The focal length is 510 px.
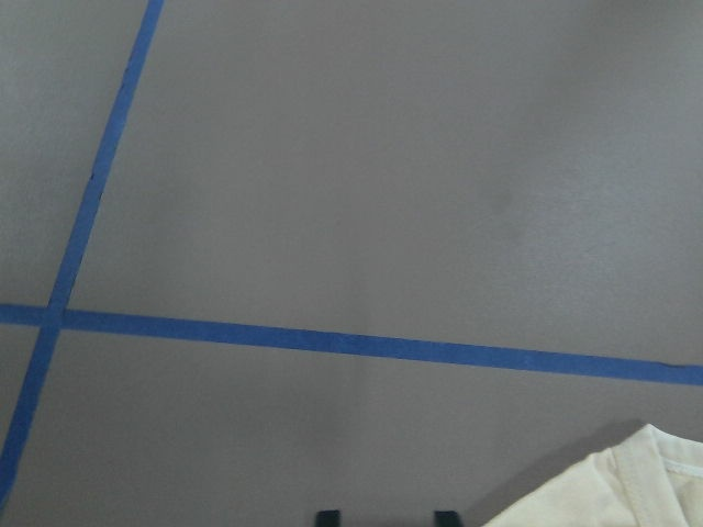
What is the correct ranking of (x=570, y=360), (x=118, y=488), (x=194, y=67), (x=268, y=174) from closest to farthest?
(x=118, y=488), (x=570, y=360), (x=268, y=174), (x=194, y=67)

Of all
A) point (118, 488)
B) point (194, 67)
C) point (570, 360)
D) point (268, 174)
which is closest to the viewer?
point (118, 488)

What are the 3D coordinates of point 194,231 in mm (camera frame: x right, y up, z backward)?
(-83, 19, -271)

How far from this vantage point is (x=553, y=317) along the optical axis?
0.256 metres

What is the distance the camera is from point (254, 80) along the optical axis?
30.9 centimetres

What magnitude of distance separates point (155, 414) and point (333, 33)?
24.7cm

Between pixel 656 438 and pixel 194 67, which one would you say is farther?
pixel 194 67

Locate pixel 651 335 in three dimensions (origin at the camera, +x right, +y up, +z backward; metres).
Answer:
(0.149, -0.034, -0.253)

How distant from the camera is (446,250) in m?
0.268

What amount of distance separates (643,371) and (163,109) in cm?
29.5

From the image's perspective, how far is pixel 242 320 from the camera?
0.253 metres

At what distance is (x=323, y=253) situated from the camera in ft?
0.875

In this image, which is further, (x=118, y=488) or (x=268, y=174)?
(x=268, y=174)

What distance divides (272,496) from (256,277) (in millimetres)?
104

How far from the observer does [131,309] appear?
0.833 feet

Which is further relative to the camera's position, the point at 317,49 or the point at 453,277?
the point at 317,49

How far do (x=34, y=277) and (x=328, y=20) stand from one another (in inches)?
9.07

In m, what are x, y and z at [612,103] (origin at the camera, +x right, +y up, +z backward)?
(0.156, 0.098, -0.306)

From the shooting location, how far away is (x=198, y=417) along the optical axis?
0.771 ft

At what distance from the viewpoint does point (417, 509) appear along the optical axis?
0.222 metres

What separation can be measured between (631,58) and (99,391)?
359 millimetres

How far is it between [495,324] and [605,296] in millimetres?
60

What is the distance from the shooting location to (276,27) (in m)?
0.325
